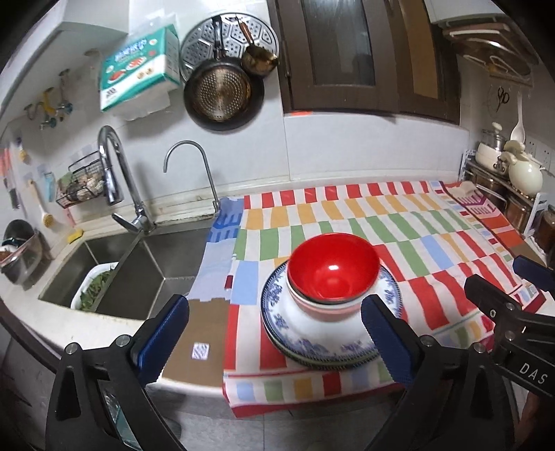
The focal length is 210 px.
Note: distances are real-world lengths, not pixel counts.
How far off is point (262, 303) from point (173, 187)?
0.51 meters

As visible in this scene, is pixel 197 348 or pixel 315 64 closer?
pixel 197 348

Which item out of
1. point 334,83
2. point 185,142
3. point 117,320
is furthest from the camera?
point 334,83

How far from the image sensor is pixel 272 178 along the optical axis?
0.61 meters

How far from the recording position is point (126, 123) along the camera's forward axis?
0.47 meters

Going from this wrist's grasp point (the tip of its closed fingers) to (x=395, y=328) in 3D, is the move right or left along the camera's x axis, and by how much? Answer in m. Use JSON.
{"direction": "right", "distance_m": 0.051}

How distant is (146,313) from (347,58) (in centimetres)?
95.4

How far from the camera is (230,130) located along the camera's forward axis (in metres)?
0.53

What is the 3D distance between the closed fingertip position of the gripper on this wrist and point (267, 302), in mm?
176

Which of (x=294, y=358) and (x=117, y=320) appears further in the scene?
(x=117, y=320)

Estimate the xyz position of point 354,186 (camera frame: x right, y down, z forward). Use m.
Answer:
(0.234, -0.144, 0.586)

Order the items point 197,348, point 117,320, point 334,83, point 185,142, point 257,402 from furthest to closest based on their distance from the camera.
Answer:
1. point 334,83
2. point 185,142
3. point 117,320
4. point 197,348
5. point 257,402

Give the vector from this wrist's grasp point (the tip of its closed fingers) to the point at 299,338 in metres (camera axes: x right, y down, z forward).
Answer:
(0.031, 0.093, 0.112)

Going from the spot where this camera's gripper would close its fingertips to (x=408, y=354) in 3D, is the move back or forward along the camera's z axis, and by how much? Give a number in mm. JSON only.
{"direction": "back", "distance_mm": 73}

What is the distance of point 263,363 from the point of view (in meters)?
0.24

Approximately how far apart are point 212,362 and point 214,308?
0.10 m

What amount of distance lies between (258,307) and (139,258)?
1.511 ft

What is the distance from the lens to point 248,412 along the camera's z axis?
0.21 m

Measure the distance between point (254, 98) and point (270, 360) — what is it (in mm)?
548

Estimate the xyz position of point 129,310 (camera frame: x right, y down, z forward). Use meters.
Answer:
(-0.402, 0.206, 0.463)

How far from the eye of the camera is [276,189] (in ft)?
2.01

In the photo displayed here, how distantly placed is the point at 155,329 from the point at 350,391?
24.0 cm

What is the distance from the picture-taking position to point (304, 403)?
0.20 m

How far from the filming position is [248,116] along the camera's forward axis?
49.2cm

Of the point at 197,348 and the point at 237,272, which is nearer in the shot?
the point at 197,348

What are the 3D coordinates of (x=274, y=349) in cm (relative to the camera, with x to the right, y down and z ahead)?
(-0.1, 14.9, 25.3)

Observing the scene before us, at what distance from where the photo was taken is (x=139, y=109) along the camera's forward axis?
0.40m
